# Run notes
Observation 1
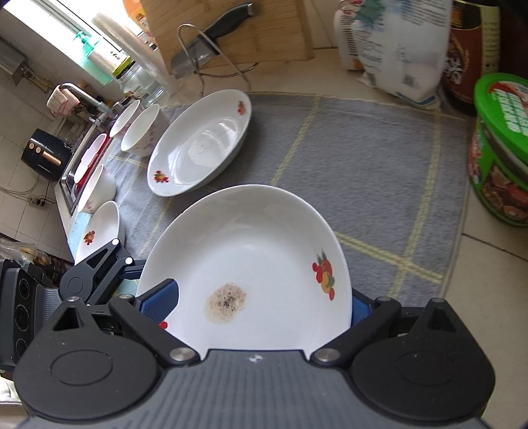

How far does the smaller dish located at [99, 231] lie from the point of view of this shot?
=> 403 millimetres
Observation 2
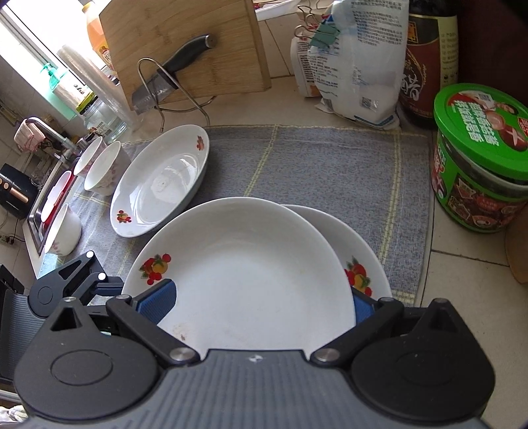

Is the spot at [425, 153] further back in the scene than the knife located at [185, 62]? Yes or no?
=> no
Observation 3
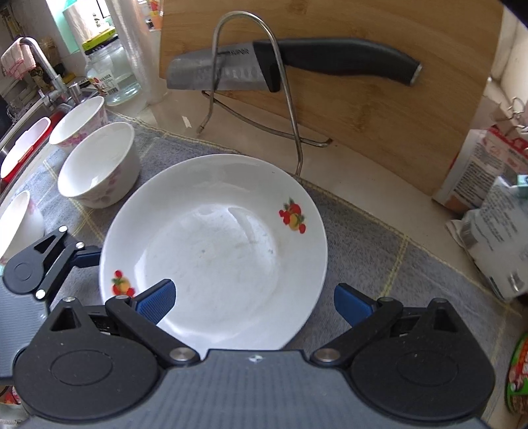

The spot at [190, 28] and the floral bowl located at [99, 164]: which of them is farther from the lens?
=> the floral bowl located at [99, 164]
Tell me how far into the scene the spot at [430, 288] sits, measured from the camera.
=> 163 millimetres
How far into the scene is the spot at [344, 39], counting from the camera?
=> 116 millimetres
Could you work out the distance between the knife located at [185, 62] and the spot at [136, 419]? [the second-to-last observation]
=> 341 millimetres
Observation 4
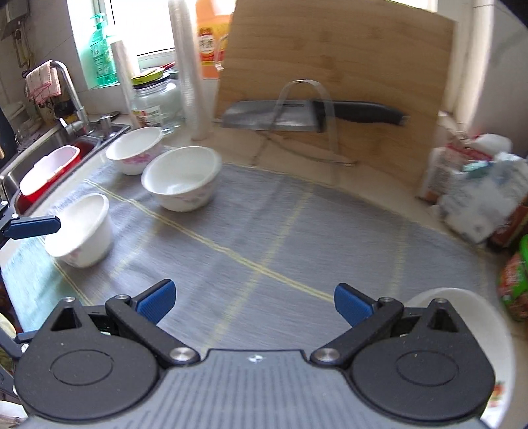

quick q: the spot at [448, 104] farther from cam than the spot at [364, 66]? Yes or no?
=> yes
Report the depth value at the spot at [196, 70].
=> 368 millimetres
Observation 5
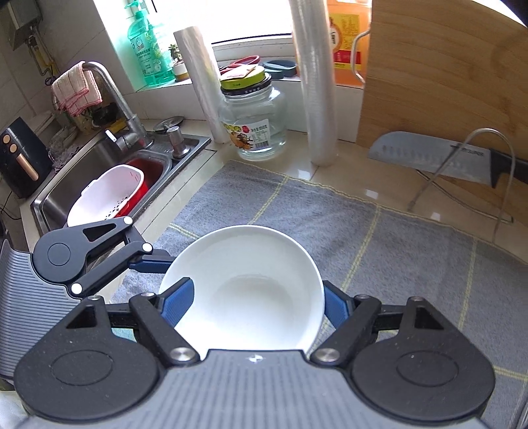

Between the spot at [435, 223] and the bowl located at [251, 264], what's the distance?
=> 266 millimetres
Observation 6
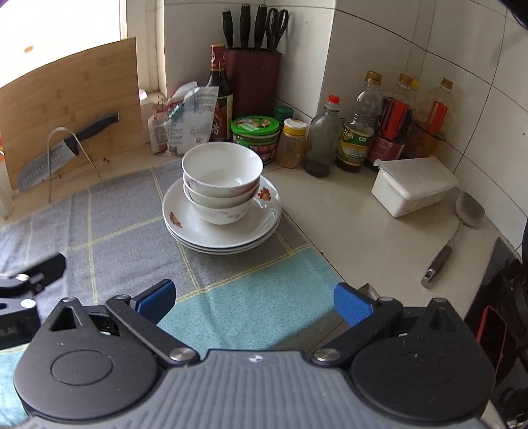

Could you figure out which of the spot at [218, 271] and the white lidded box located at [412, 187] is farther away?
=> the white lidded box located at [412, 187]
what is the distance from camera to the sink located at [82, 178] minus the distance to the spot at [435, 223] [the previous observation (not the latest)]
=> 468 millimetres
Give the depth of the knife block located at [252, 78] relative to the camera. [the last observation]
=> 476 millimetres
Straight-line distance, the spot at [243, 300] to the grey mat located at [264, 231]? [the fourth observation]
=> 93 millimetres
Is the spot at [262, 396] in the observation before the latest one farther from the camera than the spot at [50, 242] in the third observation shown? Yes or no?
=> no
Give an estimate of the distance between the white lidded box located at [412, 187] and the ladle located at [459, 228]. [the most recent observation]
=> 209 millimetres
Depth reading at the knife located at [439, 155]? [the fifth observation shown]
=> 230 millimetres
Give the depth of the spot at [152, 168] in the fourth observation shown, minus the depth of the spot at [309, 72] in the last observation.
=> -102 millimetres
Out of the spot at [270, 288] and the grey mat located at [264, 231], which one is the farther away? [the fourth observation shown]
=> the grey mat located at [264, 231]
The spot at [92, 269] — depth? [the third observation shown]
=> 206 millimetres
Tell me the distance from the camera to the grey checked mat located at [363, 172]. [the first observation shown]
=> 202 millimetres
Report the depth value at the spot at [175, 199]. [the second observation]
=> 297 millimetres
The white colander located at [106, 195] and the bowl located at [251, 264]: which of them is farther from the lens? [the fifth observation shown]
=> the white colander
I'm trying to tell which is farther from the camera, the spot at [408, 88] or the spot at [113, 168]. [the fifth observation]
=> the spot at [113, 168]
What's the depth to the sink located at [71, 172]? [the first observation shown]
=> 968 millimetres
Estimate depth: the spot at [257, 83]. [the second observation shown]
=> 248 millimetres
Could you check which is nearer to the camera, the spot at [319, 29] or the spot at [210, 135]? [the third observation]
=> the spot at [319, 29]
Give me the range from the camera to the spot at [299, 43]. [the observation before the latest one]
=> 236 millimetres
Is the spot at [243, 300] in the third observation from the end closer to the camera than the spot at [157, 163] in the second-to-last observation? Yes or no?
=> yes
